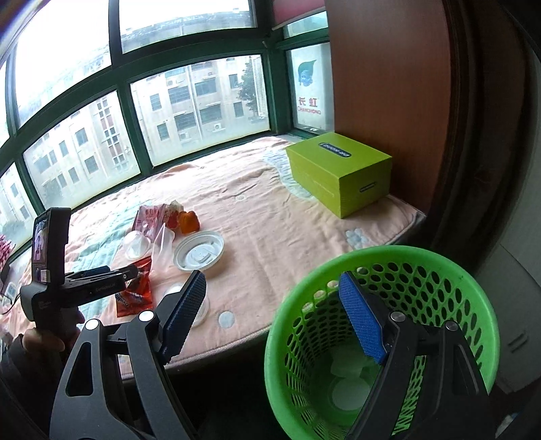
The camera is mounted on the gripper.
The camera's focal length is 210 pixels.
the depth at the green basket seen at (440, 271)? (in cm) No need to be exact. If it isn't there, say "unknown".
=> 21 centimetres
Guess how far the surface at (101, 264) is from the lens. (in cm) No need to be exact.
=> 35 centimetres
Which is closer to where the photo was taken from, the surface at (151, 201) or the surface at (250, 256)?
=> The surface at (250, 256)
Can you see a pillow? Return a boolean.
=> False
